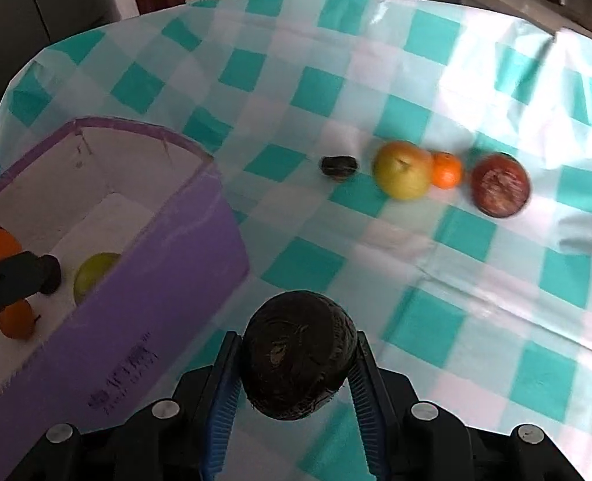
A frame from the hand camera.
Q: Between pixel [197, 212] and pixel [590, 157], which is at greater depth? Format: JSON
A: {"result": "pixel [590, 157]"}
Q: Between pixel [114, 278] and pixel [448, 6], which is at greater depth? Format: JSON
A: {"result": "pixel [448, 6]"}
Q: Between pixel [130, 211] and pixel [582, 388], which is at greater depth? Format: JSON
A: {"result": "pixel [130, 211]"}
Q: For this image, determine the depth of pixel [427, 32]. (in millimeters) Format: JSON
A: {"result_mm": 326}
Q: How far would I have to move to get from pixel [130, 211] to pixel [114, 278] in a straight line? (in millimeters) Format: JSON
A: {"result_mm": 226}
